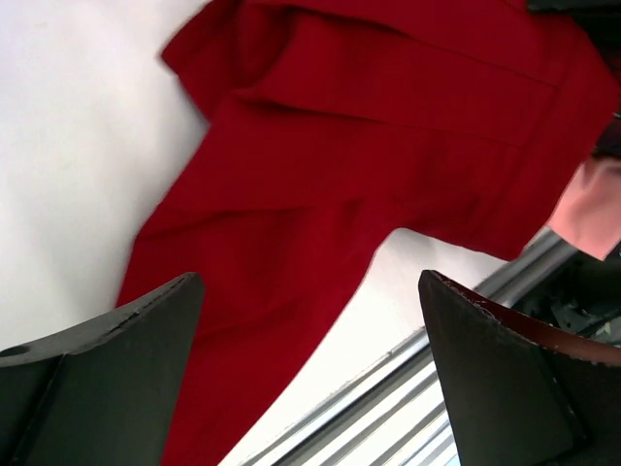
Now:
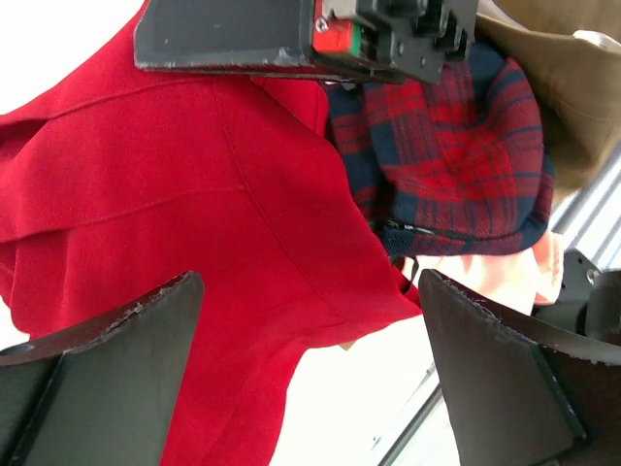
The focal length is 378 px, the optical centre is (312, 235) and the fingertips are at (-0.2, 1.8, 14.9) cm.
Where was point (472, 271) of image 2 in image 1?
[588, 186]
